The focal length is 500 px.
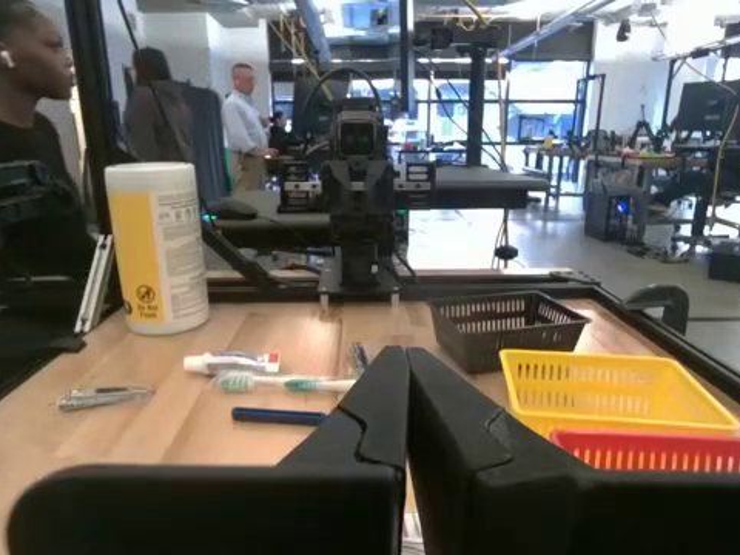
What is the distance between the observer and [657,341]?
0.612 meters

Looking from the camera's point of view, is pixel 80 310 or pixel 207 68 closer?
pixel 80 310

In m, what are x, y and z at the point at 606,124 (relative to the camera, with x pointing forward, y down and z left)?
(4.789, -1.466, -2.260)

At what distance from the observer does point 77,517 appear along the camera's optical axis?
0.110 feet

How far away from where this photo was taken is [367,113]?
594mm

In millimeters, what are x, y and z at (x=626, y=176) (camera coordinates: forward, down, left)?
(4455, -898, -2281)

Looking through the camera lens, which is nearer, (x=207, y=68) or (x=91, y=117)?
(x=91, y=117)

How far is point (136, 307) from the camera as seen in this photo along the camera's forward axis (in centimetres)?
62.6

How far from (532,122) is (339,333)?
4778 millimetres

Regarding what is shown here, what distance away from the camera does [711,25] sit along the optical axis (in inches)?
178.10

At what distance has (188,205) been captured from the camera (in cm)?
62.1

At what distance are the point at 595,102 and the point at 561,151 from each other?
0.573 meters

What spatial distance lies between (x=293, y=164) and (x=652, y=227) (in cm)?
467.1

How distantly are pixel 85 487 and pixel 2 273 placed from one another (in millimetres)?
930

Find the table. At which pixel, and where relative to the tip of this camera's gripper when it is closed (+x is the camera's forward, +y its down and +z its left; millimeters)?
(207, 440), offset (311, 118, 147)

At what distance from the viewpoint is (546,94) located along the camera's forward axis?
15.814ft

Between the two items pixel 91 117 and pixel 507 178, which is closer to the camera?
pixel 91 117

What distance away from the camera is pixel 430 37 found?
51.81 inches
